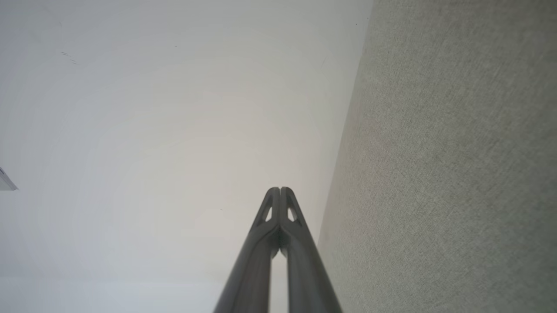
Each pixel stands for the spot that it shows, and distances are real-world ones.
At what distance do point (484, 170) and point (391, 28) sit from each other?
17.9 cm

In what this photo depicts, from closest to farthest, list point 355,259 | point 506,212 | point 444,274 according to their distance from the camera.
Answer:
point 506,212, point 444,274, point 355,259

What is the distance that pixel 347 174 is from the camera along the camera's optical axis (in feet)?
1.190

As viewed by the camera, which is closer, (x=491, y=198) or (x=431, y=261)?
(x=491, y=198)

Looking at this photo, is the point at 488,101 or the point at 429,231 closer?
the point at 488,101

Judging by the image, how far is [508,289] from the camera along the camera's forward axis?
109mm

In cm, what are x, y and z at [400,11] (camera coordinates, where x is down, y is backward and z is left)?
(-14.5, -20.9, -12.4)

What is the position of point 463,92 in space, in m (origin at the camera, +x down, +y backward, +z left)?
(-0.042, -0.137, -0.123)

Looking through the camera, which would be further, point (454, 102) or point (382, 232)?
point (382, 232)

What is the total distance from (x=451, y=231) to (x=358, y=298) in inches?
8.68

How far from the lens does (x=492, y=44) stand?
11.6cm

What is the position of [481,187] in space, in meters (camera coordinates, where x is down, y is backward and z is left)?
(0.020, -0.125, -0.125)

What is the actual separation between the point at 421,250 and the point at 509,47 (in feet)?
0.513

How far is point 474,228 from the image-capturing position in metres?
0.129

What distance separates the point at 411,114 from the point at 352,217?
19.7cm

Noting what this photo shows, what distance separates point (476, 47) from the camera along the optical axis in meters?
0.126

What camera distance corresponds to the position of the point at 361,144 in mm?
299

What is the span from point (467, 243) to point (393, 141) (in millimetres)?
111

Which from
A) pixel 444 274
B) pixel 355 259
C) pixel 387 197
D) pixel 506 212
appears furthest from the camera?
pixel 355 259

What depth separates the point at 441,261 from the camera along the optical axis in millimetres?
157

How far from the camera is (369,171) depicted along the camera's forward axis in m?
0.274

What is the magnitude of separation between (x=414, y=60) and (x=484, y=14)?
67mm

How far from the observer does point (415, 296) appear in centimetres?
18.4
